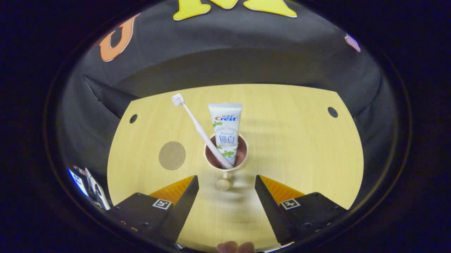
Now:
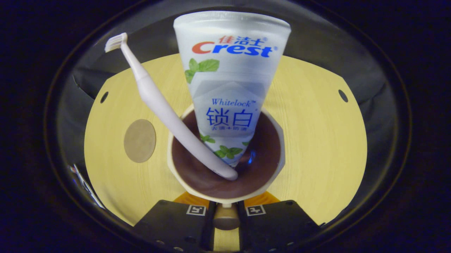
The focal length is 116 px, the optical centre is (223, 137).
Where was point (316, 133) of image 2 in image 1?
[299, 147]
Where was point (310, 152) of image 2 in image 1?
[293, 162]
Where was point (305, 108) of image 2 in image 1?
[290, 129]
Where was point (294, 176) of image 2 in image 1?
[279, 179]
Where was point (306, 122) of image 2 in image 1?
[290, 140]
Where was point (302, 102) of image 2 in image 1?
[287, 125]
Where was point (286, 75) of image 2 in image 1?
[276, 105]
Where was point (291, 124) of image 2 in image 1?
[276, 143]
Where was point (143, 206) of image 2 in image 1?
hidden
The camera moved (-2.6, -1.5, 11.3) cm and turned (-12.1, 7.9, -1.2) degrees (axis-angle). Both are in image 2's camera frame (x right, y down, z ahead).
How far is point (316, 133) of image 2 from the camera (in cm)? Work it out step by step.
In image 1: (299, 147)
Lens distortion: too large to triangulate
Depth ≈ 19.0 cm
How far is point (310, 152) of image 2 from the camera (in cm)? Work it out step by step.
In image 1: (293, 162)
Lens distortion: too large to triangulate
Depth ≈ 18.0 cm
